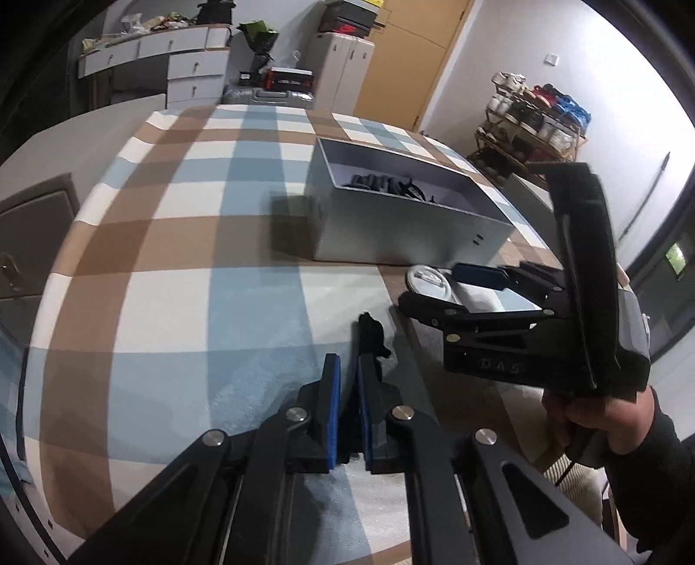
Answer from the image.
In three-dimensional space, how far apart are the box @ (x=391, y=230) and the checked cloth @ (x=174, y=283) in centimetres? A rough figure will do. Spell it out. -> sixteen centimetres
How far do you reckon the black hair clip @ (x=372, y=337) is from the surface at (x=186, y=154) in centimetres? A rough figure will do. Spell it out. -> thirty-one centimetres
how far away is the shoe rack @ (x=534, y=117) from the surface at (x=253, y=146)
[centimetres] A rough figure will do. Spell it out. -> one hundred fifty-seven centimetres
